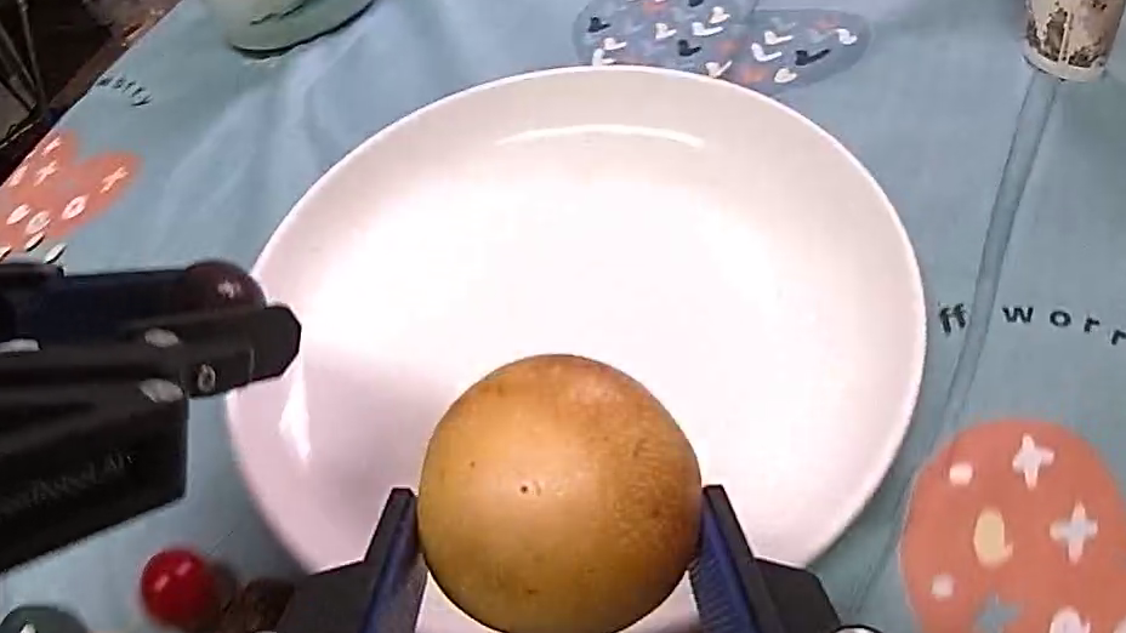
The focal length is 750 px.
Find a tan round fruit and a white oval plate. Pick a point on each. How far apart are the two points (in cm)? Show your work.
Tan round fruit: pixel (562, 482), depth: about 9.8 cm
White oval plate: pixel (664, 224), depth: about 30.3 cm
Offset across the image: about 7.3 cm
Depth offset = 30.3 - 9.8 = 20.5 cm
Straight-line distance = sqrt(offset across the image^2 + depth offset^2) = sqrt(7.3^2 + 20.5^2) = 21.8 cm
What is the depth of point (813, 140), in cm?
28.1
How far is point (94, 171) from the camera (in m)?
0.406
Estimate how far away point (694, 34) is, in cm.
39.1
